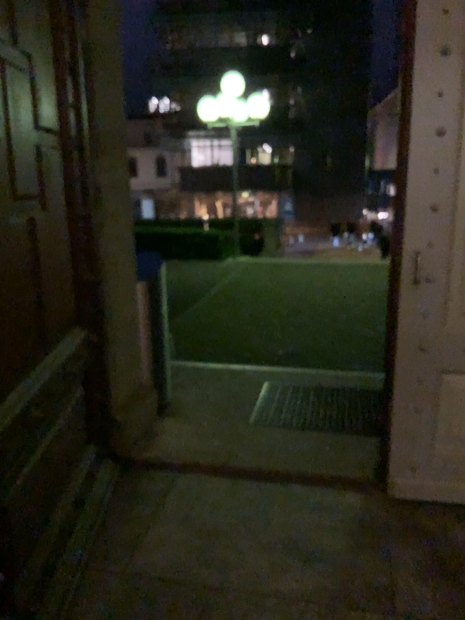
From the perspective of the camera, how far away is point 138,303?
10.4ft

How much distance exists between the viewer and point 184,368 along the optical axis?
4332mm

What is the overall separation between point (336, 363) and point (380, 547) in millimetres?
2165

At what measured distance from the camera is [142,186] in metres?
3.06

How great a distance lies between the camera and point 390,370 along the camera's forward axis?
2459 millimetres

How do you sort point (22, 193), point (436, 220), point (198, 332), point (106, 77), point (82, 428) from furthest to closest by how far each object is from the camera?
point (198, 332), point (106, 77), point (82, 428), point (436, 220), point (22, 193)

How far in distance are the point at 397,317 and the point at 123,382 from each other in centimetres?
151

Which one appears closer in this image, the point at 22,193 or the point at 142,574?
the point at 22,193

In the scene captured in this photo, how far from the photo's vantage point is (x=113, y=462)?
2.80 m

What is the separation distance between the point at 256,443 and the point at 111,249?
4.51 ft

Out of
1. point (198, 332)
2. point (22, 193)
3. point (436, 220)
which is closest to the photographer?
point (22, 193)

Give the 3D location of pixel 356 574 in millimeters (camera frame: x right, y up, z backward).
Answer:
(487, -1059, -2055)

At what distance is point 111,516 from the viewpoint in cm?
243

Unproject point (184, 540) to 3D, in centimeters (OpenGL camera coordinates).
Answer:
(-20, -102, -226)

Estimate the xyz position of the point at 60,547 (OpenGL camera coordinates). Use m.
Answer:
(-0.64, -0.92, -1.97)

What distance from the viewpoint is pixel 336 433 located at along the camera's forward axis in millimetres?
3121

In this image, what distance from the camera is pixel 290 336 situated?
4562 mm

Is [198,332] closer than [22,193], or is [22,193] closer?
[22,193]

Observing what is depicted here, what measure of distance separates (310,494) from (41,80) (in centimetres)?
215

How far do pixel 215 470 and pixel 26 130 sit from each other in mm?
1888

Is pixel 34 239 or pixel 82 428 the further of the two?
pixel 82 428

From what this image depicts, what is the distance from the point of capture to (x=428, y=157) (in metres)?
2.18

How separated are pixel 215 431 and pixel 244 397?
0.55 meters
